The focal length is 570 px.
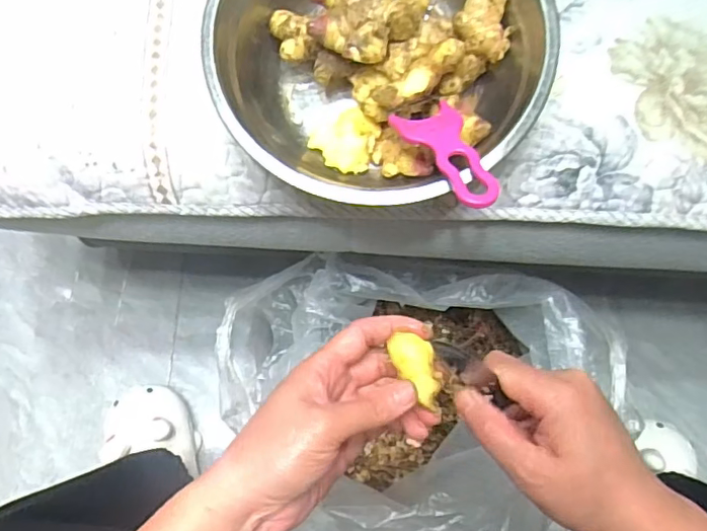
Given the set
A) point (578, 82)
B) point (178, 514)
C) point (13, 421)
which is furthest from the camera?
point (13, 421)

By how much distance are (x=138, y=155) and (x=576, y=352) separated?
443 mm

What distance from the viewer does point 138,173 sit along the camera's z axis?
426mm

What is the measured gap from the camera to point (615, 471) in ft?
0.980

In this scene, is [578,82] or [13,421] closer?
[578,82]

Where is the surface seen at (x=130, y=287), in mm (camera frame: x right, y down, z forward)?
(-323, 32, 820)

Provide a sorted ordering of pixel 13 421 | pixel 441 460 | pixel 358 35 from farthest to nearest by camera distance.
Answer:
pixel 13 421 → pixel 441 460 → pixel 358 35

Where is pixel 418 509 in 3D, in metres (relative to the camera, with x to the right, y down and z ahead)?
(0.059, 0.220, 0.512)

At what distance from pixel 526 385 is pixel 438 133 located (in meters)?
0.160

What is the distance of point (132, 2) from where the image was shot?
1.417ft

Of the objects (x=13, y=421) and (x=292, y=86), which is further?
(x=13, y=421)

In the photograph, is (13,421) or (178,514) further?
(13,421)

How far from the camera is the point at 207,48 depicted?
1.200 feet

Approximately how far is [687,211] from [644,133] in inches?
2.61

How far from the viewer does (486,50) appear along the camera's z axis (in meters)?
0.381

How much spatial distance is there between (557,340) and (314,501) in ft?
1.129

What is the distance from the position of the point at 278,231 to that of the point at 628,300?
0.546 metres

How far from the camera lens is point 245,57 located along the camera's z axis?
0.399m

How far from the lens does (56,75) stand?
0.425m

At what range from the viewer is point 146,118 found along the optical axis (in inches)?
16.44

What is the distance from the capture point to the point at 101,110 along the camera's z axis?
0.418 metres

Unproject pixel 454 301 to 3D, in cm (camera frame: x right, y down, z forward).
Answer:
(11.0, 3.9, 61.7)

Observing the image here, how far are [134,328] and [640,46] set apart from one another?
70.0cm
